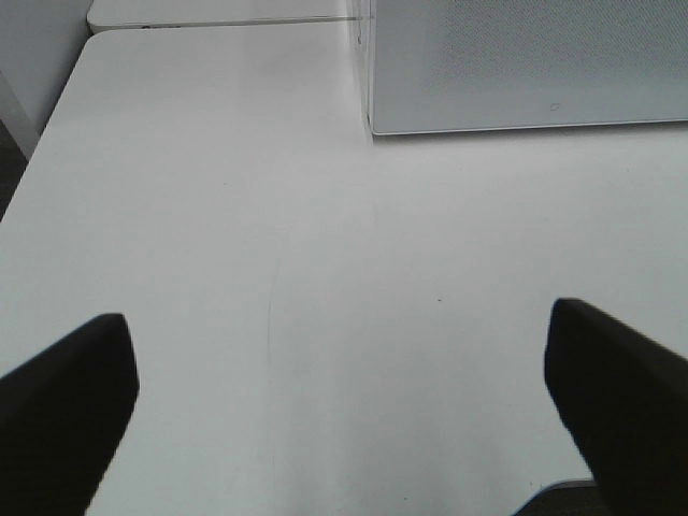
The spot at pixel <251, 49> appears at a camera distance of 66cm.
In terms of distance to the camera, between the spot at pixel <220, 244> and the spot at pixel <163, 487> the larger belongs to the spot at pixel <220, 244>.
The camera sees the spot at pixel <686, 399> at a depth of 8cm.
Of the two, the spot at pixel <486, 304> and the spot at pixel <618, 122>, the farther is the spot at pixel <618, 122>.
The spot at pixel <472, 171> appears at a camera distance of 52cm.
